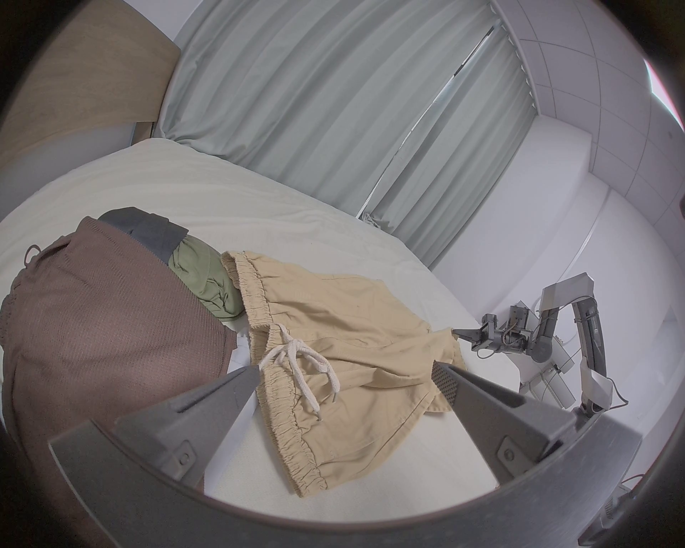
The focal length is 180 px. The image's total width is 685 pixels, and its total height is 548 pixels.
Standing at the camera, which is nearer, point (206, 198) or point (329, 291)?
point (329, 291)

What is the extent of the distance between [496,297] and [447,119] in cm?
191.1

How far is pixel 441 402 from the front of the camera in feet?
0.902

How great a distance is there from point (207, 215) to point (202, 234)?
0.086 m

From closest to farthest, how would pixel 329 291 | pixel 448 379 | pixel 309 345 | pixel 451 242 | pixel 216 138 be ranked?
1. pixel 448 379
2. pixel 309 345
3. pixel 329 291
4. pixel 216 138
5. pixel 451 242

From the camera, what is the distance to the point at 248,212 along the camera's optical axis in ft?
1.547

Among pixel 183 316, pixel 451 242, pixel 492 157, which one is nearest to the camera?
pixel 183 316

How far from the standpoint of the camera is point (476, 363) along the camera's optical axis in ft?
1.690

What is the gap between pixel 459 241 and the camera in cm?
199.1

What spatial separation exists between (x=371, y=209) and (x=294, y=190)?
2.128 feet

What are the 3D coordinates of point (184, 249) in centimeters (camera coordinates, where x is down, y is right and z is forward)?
(-3.4, -21.6, 20.4)

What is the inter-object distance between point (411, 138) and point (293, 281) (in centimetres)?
140.0

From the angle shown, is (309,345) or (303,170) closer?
(309,345)

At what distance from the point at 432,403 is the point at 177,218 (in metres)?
0.600

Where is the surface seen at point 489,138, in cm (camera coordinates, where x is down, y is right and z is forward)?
(-130.1, 140.7, 121.5)

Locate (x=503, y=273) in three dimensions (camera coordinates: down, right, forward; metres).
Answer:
(-0.011, 1.846, 1.708)

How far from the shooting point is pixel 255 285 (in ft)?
0.737

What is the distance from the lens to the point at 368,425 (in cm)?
19.6

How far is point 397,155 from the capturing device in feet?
3.793

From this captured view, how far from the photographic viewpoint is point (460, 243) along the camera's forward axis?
1988 millimetres

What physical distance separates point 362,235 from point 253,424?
94.0cm

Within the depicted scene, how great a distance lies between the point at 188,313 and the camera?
152 millimetres

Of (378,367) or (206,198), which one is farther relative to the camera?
(206,198)
